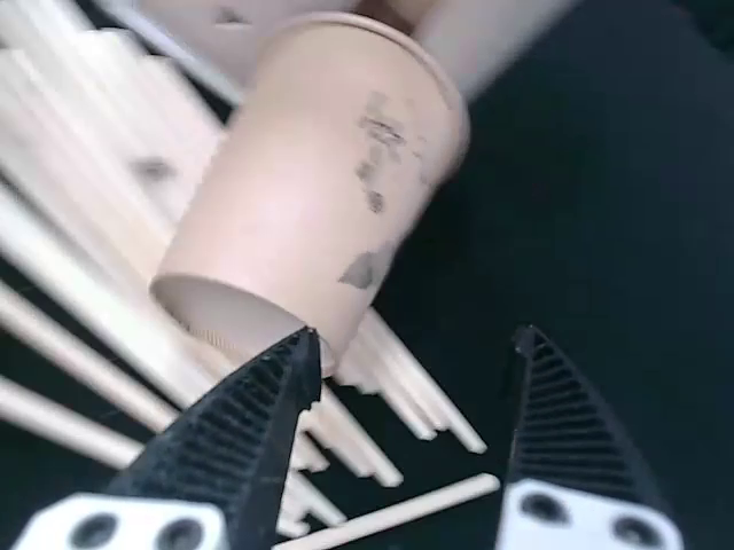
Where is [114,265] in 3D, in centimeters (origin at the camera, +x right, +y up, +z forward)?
(-8.1, 0.1, 17.1)

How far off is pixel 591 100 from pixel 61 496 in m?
0.296

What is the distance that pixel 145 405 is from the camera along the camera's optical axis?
16.2 cm

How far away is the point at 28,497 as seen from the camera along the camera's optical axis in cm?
14.4

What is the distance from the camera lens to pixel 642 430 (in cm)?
23.0

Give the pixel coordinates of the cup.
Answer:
(310, 206)

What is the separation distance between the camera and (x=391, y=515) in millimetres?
178

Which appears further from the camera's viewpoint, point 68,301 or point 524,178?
point 524,178

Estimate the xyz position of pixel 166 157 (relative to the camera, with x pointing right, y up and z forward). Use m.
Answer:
(-0.070, 0.040, 0.189)

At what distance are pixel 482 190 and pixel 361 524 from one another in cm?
14.9

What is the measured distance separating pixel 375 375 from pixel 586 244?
0.132m

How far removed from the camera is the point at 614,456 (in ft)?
0.282

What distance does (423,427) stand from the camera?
7.52 inches

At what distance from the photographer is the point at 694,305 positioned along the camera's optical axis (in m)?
0.266

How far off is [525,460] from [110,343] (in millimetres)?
131

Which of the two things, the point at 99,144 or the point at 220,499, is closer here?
the point at 220,499

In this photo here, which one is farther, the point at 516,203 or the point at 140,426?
the point at 516,203

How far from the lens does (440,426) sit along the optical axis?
0.194 meters
